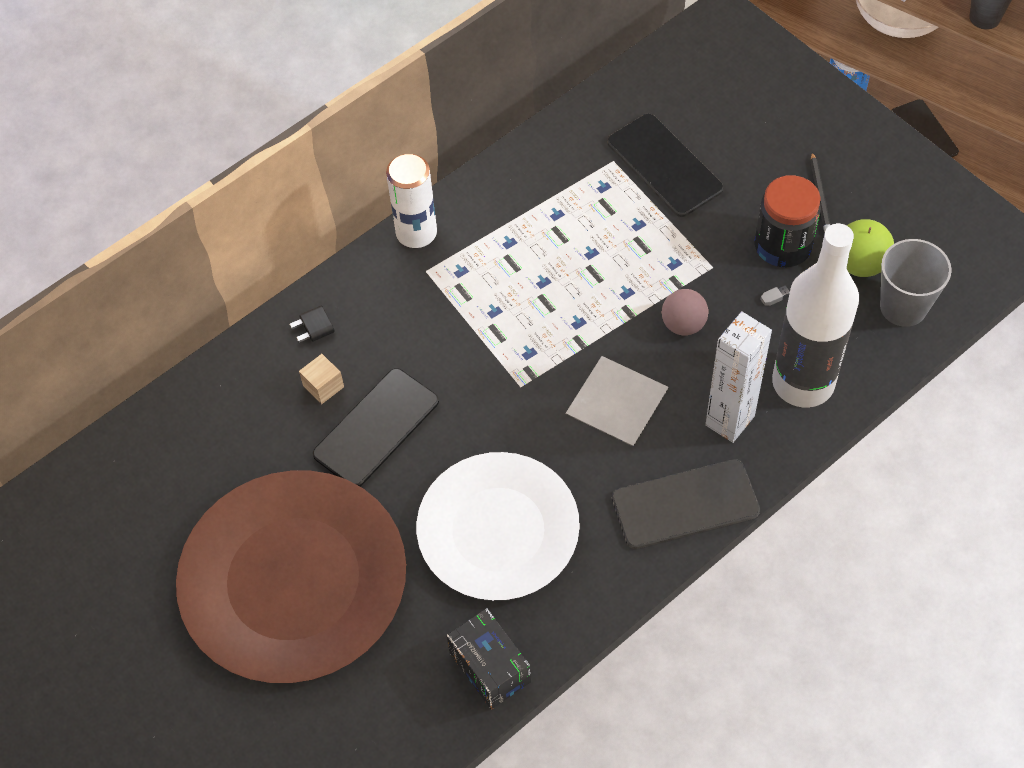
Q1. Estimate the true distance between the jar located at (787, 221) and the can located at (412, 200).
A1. 0.46 m.

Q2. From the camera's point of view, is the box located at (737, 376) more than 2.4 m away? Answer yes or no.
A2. No.

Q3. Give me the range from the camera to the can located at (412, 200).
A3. 1.99 m.

